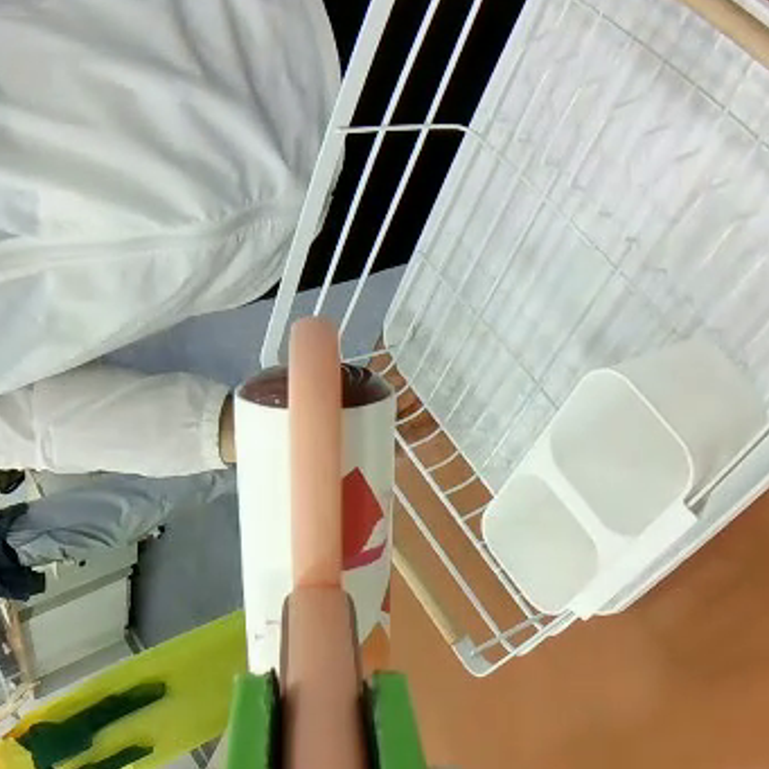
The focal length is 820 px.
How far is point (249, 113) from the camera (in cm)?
58.3
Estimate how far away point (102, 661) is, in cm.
625.5
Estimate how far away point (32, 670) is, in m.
5.776
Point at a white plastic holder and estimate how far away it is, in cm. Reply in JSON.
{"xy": [648, 429], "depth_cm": 37.5}
